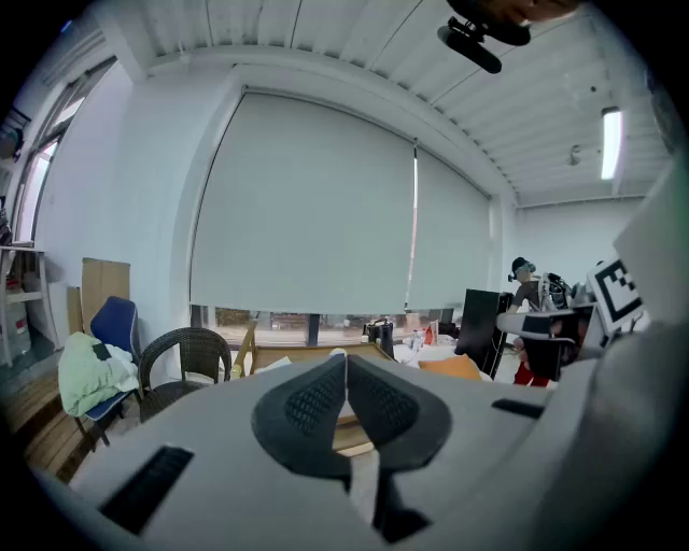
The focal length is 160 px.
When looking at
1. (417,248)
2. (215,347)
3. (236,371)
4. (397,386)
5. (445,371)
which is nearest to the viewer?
(397,386)

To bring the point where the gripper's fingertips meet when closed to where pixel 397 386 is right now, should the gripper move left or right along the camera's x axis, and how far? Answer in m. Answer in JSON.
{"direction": "right", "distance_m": 0.018}

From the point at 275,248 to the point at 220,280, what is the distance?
0.43 metres

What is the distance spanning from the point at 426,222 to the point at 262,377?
1804mm

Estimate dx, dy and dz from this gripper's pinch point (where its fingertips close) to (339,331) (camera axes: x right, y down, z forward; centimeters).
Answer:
(-5.0, 51.4, 145.5)

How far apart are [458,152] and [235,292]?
2768 mm

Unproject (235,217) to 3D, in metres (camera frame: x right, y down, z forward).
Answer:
(-0.726, -0.383, 0.937)

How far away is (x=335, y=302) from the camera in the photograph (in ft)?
3.99

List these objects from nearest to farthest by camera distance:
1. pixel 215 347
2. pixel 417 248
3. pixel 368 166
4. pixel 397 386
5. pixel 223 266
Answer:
1. pixel 397 386
2. pixel 215 347
3. pixel 223 266
4. pixel 368 166
5. pixel 417 248

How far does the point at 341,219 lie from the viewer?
1.19 metres

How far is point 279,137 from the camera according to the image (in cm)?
98.1

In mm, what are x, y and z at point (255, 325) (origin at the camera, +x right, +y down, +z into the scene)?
(-415, 238, 693)

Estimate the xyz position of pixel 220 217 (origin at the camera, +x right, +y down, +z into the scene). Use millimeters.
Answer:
(-826, -383, 900)

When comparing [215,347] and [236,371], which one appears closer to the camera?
[236,371]

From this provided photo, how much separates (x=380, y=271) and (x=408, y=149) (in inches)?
53.61

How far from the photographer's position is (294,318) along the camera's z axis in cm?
138.2

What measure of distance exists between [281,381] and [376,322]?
132.1 cm

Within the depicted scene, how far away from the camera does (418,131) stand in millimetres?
1327

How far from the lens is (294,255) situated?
1.09 metres

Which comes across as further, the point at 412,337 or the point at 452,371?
the point at 412,337

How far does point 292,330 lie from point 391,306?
912mm

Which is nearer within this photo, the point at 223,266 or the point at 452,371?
the point at 223,266

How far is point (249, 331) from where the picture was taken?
1.981 ft

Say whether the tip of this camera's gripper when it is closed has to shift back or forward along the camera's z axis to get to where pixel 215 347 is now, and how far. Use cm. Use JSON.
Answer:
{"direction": "forward", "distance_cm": 60.2}

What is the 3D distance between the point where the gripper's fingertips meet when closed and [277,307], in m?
1.08

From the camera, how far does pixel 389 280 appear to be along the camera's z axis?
1373mm

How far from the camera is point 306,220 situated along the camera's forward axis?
3.624 ft
